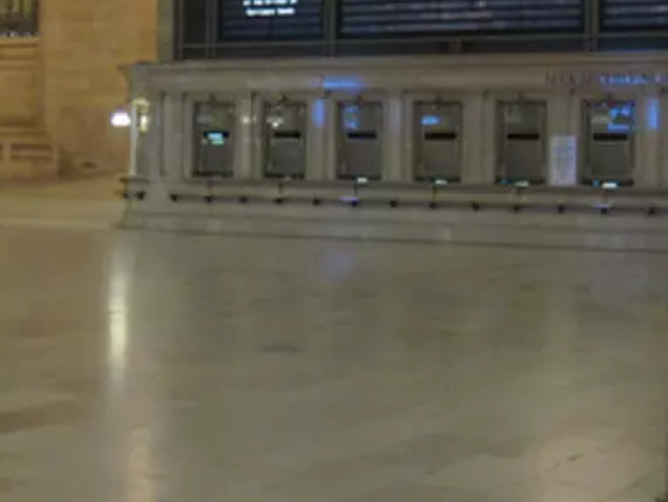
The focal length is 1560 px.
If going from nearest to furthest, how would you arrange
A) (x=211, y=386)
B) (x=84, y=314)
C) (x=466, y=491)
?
1. (x=466, y=491)
2. (x=211, y=386)
3. (x=84, y=314)

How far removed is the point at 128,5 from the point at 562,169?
68.9 feet

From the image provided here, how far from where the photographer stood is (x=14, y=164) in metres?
36.4

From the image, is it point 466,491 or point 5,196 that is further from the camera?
point 5,196

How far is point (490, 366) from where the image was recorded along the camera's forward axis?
961 centimetres

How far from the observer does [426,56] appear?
20.3 metres

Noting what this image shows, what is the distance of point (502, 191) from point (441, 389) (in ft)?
37.1

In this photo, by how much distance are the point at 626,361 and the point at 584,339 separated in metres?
1.07

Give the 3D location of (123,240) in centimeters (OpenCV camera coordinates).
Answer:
(-275, -15, 2049)

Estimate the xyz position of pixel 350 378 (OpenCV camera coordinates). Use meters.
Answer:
(0.10, 0.74, 9.12)

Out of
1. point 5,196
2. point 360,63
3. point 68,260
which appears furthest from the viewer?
point 5,196

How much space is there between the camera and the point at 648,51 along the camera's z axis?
18702 millimetres

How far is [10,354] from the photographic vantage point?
32.5ft

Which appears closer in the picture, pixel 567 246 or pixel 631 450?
pixel 631 450

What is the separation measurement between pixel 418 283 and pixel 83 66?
24.9 m

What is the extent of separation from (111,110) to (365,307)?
2596 cm

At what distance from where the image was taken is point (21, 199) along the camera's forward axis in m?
30.2

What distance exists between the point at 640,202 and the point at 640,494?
12953 mm

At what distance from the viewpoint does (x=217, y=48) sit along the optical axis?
22.3 meters

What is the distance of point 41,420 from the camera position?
766 centimetres

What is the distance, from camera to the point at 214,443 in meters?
7.17

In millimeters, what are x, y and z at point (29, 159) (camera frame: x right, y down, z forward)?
(-7241, -2190, 37216)

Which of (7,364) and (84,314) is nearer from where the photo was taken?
(7,364)
